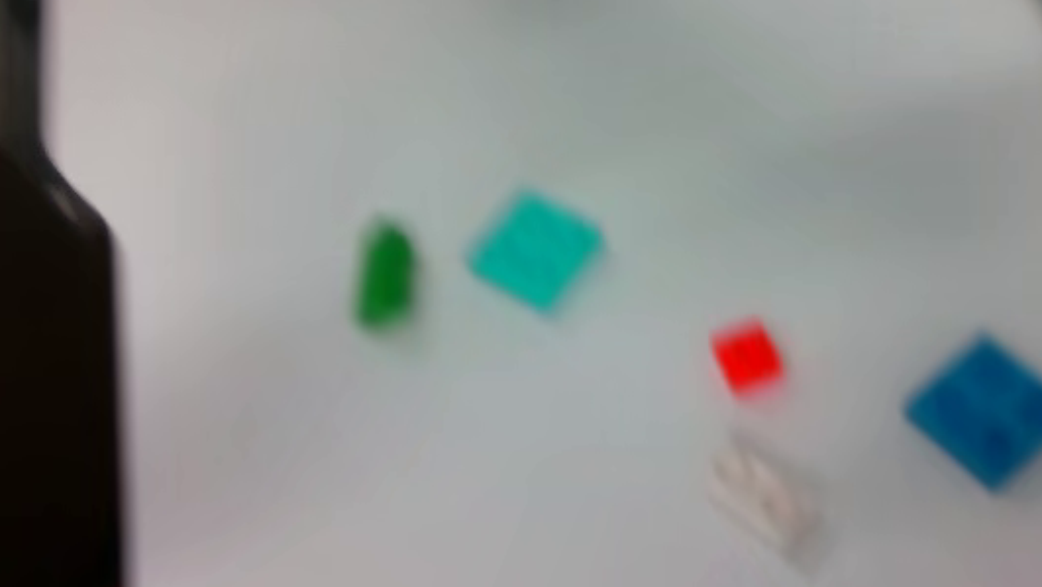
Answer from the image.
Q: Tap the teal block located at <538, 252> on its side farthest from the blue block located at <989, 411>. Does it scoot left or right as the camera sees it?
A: right
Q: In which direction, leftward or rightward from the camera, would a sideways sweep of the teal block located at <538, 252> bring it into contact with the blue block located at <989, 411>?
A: rightward
